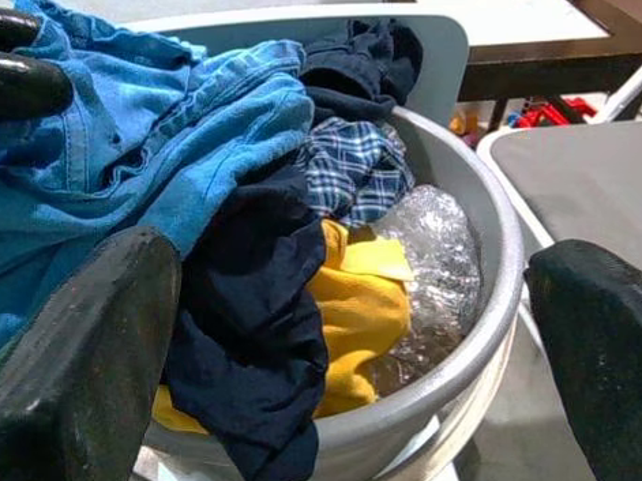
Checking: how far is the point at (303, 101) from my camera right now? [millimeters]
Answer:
299 mm
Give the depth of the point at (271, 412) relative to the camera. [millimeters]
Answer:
245 mm
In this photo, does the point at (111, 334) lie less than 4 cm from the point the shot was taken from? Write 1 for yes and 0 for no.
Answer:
0
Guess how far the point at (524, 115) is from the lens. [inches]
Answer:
45.2 in
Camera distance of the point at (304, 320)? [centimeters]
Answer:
25.6 cm
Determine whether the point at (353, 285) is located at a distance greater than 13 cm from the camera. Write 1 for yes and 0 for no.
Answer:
1
